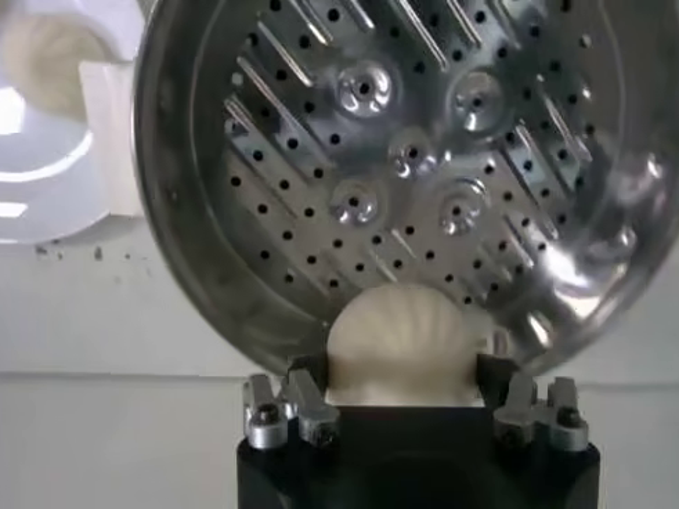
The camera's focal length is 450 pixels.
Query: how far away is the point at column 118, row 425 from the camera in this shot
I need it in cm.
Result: About 45.1 cm
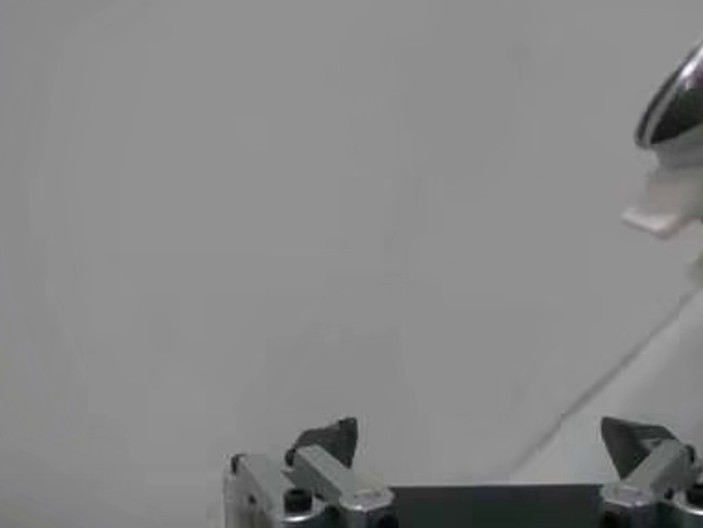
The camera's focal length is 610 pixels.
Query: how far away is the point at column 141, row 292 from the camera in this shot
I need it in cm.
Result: About 70.3 cm
